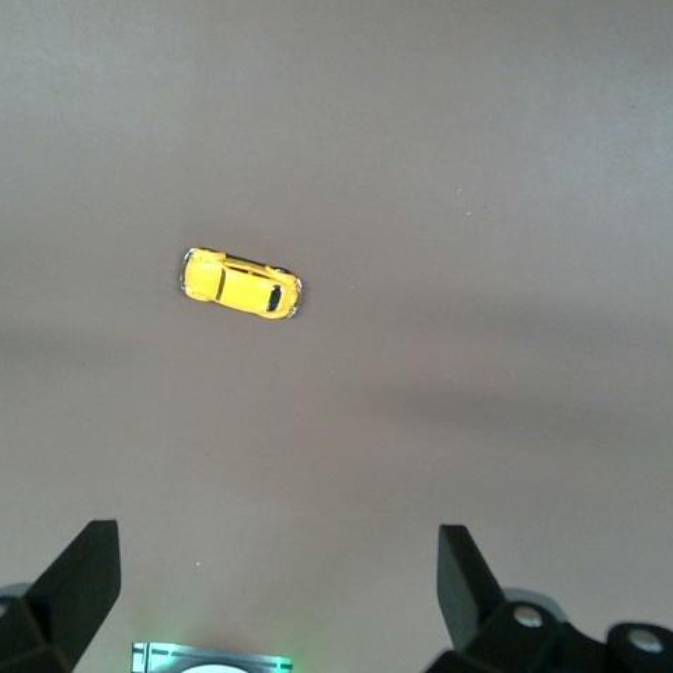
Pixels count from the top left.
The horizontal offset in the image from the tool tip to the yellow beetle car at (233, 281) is 6.2 cm left.
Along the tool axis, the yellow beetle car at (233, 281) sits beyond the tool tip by 32.9 cm.
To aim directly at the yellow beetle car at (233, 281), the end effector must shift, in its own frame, up.
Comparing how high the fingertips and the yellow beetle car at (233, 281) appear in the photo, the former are lower.
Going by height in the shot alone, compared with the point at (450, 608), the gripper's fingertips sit higher.
